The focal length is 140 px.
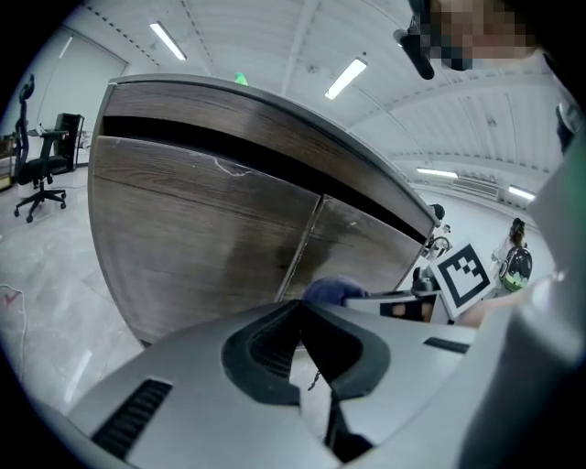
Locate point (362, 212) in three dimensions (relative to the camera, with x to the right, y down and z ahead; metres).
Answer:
(0.117, -0.036, 0.227)

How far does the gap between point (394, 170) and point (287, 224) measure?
208mm

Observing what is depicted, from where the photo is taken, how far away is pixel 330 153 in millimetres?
169

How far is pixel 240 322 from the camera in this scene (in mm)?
67

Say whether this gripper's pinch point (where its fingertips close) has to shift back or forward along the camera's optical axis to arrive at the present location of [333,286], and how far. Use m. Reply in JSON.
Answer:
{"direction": "forward", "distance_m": 0.071}

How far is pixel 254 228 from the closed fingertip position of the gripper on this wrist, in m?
0.120

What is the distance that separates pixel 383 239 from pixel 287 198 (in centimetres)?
22.1

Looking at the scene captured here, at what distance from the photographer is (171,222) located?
0.501ft

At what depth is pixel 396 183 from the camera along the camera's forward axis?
0.215 meters

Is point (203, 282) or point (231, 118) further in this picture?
point (203, 282)

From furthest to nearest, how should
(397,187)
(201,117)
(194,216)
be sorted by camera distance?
1. (397,187)
2. (194,216)
3. (201,117)

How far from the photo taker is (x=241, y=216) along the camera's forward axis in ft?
0.584

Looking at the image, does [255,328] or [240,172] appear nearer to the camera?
[255,328]

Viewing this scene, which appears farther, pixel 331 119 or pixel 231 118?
pixel 331 119

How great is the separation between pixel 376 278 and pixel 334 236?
20.0 centimetres

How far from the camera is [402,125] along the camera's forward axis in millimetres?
1895

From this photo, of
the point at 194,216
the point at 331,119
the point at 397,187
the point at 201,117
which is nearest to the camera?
the point at 201,117

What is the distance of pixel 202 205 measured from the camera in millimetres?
158

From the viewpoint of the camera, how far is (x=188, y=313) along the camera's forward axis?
0.719 ft

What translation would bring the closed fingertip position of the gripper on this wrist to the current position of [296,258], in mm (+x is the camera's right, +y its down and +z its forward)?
(-6, -11, 120)

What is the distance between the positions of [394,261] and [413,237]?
8.6cm

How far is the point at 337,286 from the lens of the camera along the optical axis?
18.0cm

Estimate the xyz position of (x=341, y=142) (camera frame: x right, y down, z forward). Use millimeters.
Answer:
(65, -127, 166)

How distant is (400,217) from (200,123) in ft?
1.215

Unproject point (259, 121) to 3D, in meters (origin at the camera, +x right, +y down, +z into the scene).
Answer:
(-0.042, -0.133, 0.134)

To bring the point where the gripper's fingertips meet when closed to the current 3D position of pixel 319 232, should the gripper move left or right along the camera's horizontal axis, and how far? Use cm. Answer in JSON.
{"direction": "right", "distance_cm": 3.1}

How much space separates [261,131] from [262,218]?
0.111m
